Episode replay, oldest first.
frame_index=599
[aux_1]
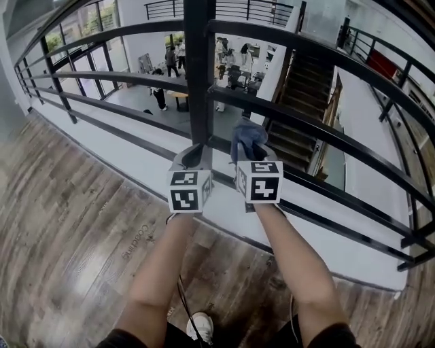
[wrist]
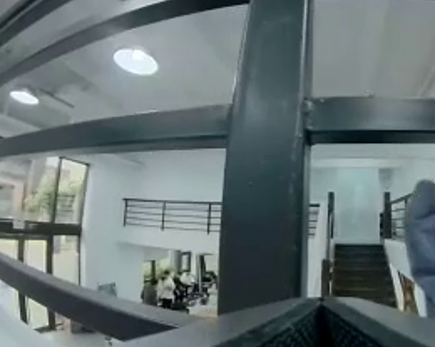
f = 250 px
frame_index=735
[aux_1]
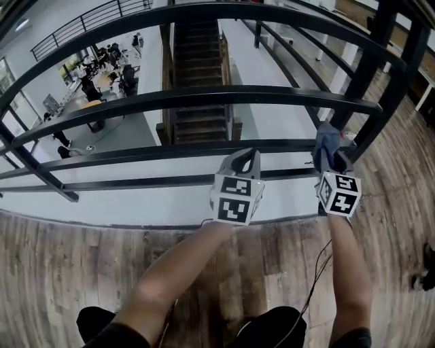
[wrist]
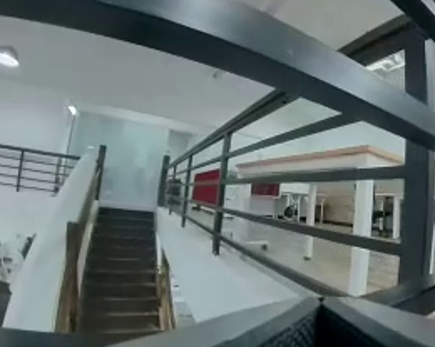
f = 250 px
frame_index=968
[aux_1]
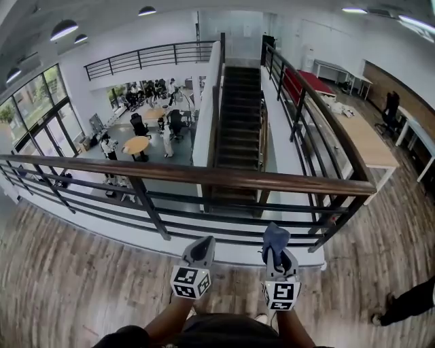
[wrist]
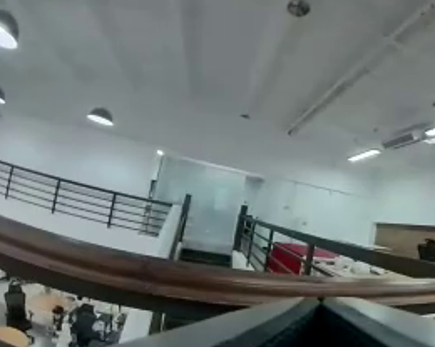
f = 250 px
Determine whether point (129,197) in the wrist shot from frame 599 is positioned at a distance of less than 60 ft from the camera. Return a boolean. True
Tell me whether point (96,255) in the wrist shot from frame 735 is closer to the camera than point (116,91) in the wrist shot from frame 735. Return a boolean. True
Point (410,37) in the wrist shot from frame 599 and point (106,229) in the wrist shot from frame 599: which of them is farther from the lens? Point (106,229) in the wrist shot from frame 599
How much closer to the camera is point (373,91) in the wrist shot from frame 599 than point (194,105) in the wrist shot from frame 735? 5.2 ft
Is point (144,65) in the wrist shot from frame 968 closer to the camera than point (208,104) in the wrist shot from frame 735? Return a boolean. True
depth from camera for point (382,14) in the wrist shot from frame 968 Approx. 7.2 ft
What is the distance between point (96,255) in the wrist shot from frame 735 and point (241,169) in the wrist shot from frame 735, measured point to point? Approx. 12.9 ft
